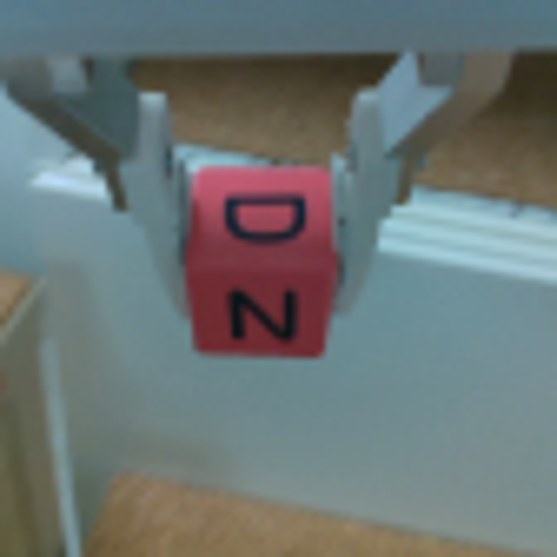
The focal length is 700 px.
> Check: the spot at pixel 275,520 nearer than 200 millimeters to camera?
no
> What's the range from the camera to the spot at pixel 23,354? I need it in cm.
32.6
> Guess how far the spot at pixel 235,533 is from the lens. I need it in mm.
470
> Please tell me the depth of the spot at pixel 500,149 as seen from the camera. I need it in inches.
15.5
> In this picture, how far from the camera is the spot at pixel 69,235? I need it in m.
0.370
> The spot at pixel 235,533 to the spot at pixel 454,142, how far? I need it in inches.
11.4
